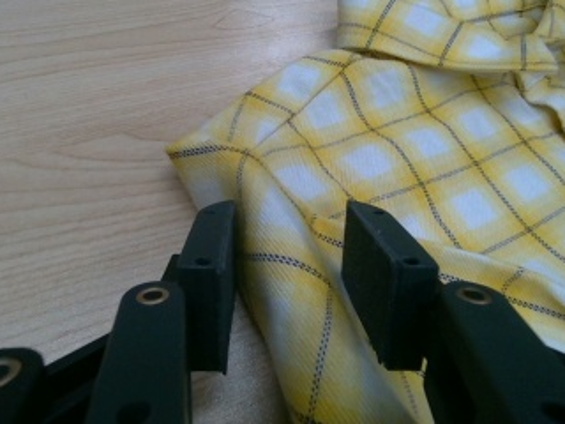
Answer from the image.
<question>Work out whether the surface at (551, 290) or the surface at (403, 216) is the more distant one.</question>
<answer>The surface at (403, 216), by depth.</answer>
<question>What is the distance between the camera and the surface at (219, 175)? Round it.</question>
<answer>It's about 10 centimetres away.</answer>
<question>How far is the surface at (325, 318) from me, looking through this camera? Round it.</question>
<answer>Depth: 8 centimetres.</answer>
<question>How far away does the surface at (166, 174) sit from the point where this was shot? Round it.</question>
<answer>Maybe 12 centimetres.</answer>
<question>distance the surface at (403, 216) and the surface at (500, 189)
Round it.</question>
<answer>Estimated: 4 centimetres.</answer>
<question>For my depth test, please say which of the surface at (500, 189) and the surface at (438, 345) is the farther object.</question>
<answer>The surface at (500, 189).</answer>
